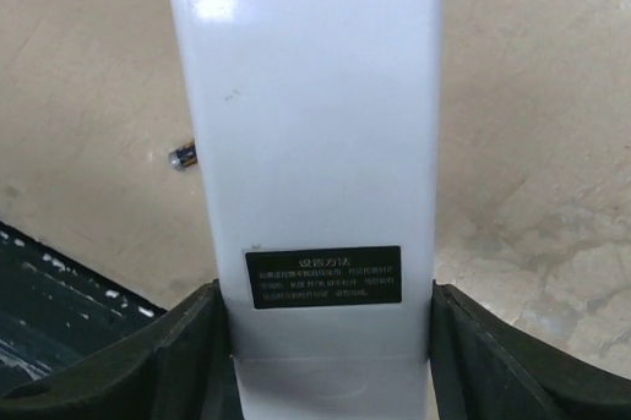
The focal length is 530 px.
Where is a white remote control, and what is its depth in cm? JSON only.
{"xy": [308, 17], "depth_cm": 10.2}
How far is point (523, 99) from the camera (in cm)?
22.2
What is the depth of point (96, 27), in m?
0.250
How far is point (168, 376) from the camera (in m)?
0.086
